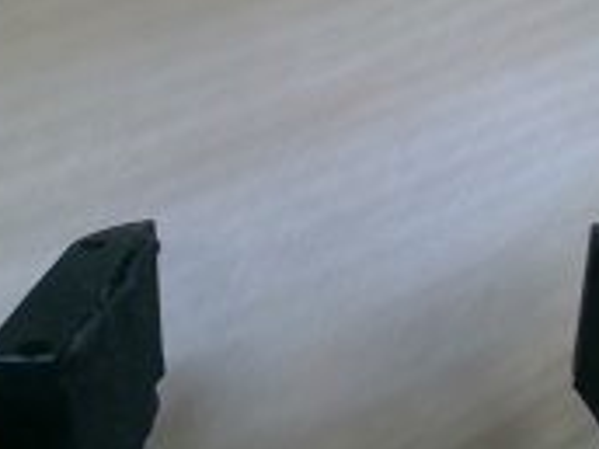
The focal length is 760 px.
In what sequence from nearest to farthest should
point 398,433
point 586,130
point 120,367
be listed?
1. point 120,367
2. point 398,433
3. point 586,130

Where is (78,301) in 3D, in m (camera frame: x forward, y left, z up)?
(0.078, 0.023, -0.008)

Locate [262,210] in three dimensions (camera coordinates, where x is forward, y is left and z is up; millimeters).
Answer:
(130, 6, 2)

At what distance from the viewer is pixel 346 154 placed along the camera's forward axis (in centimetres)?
13.6

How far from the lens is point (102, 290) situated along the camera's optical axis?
8.0 cm

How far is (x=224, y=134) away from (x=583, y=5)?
7.8 centimetres

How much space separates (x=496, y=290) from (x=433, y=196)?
20 millimetres

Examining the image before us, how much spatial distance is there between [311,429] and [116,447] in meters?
0.04

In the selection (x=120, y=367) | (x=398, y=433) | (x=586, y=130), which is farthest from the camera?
(x=586, y=130)

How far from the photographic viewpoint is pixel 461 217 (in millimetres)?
131

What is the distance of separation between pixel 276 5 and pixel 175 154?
39 millimetres

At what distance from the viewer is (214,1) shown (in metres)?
0.15

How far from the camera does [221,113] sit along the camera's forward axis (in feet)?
0.46

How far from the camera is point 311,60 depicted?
0.476 feet

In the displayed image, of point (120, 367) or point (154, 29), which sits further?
point (154, 29)

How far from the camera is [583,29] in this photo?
0.496ft

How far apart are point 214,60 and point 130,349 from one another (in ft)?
0.24

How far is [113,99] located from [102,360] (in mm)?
74

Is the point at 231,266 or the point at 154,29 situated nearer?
the point at 231,266

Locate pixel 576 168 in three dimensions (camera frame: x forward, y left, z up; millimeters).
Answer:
(136, -50, 10)

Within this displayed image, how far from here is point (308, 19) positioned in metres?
0.15

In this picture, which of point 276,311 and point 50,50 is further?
point 50,50

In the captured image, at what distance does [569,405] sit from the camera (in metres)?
0.12
